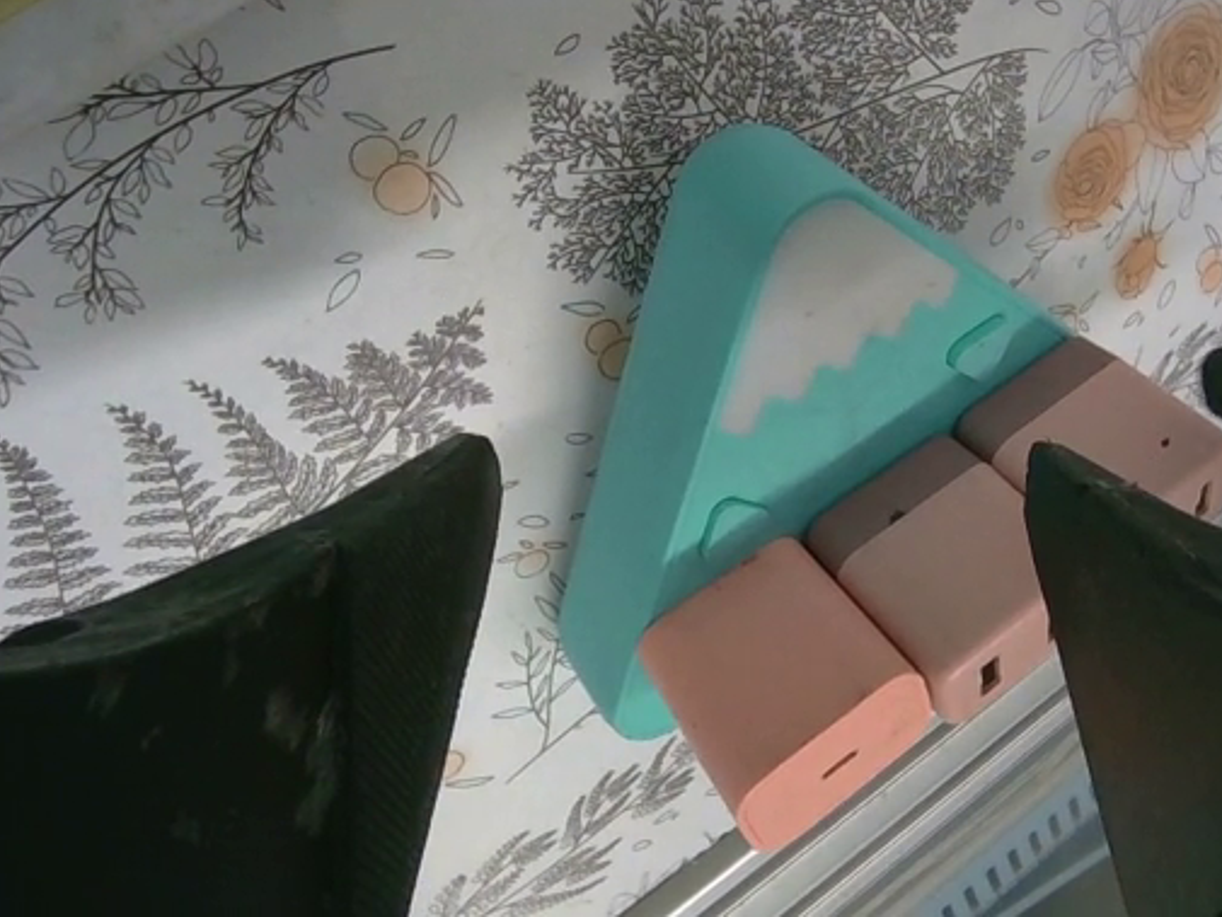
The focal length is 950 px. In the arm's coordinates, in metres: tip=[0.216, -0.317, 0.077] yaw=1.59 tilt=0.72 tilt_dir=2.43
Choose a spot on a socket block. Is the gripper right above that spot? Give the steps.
Socket block: at (785, 337)
Going straight down, the gripper lands at: (675, 390)
Offset right in the image ≈ 0.019 m
Offset up in the image ≈ 0.010 m
Image right, in the arm's axes = (cos(yaw), sin(yaw)) = (cos(1.59), sin(1.59)) = (-0.019, 1.000)
Image up, in the arm's axes = (-sin(yaw), cos(yaw)) = (-1.000, -0.019)
Move = offset right * image right + offset up * image up = 0.019 * (-0.019, 1.000) + 0.010 * (-1.000, -0.019) = (-0.010, 0.019) m
Goal = tip + move = (0.216, -0.317) + (-0.010, 0.019) = (0.206, -0.298) m
Distance to move = sqrt((-0.010)^2 + 0.019^2) = 0.021 m
Lined up (within 0.02 m)? 0.021 >= 0.02, so no
